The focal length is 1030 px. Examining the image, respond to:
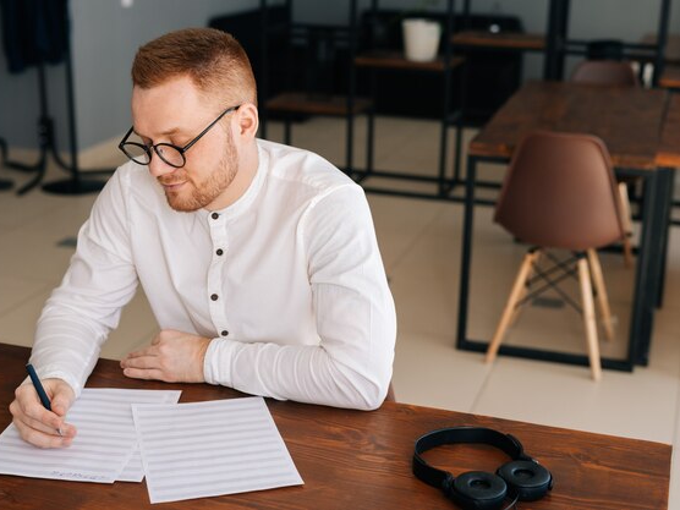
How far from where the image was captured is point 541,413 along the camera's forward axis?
10.9ft

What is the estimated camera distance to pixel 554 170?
3433 millimetres

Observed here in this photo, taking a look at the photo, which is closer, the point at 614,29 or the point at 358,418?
the point at 358,418

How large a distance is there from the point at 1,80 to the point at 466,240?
3685 mm

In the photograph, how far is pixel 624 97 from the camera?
4.57 metres

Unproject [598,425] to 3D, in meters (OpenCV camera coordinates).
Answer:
(0.82, 0.54, 3.25)

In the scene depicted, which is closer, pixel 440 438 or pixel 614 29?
pixel 440 438

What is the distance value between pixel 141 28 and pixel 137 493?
18.7 feet

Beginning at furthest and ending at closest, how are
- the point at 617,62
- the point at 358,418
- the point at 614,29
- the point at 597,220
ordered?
the point at 614,29 > the point at 617,62 > the point at 597,220 > the point at 358,418

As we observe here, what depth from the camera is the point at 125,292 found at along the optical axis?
2.06m

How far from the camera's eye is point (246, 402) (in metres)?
1.69

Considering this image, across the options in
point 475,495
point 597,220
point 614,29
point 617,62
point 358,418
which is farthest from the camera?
point 614,29

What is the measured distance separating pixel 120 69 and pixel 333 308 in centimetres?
508

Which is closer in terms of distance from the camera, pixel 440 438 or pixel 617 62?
pixel 440 438

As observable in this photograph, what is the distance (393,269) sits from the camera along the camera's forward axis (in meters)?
4.63

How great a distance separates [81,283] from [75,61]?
4.29 meters

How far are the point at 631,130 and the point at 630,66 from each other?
1.40m

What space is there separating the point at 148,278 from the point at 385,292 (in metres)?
0.50

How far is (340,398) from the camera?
1.68 metres

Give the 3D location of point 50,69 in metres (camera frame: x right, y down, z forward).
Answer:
(-1.72, -1.11, 6.10)

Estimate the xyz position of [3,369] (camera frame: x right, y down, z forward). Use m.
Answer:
(-0.59, 0.20, 1.80)

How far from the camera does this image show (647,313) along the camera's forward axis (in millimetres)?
3746

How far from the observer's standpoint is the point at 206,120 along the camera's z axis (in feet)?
5.82
